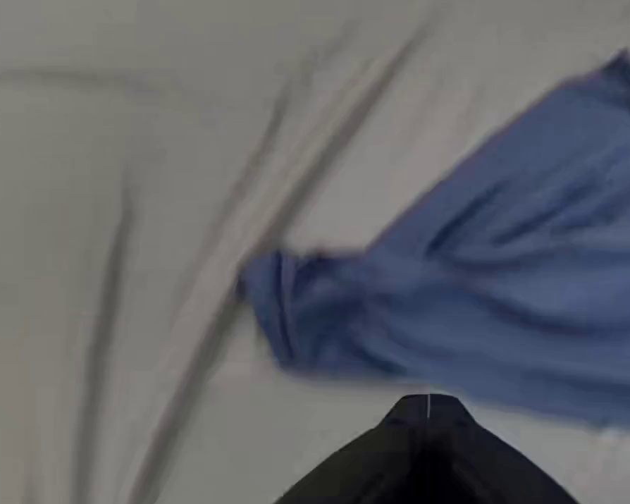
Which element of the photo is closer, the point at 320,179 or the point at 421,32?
the point at 320,179

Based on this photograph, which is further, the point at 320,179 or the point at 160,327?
the point at 320,179

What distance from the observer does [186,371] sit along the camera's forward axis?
0.676 feet

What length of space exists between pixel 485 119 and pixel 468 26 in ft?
0.468

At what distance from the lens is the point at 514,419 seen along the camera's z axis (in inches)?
7.66

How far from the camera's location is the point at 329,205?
0.815 feet

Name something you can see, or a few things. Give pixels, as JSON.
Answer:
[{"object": "shirt", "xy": [597, 271]}]

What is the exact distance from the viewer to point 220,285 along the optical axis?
0.743 feet

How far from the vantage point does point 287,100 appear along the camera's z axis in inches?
11.37

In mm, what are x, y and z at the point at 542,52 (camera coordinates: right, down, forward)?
(228, -213, 336)

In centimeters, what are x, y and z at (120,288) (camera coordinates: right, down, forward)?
(-11.6, 2.2, 22.5)

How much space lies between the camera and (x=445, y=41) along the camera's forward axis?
0.332m

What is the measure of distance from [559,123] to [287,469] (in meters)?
0.324

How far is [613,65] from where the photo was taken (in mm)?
334

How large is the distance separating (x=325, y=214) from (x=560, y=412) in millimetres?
187

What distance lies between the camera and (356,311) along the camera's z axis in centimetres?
21.7

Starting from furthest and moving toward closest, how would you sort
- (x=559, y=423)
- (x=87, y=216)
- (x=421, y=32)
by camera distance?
(x=421, y=32) > (x=87, y=216) > (x=559, y=423)

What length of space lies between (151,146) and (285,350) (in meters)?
0.171
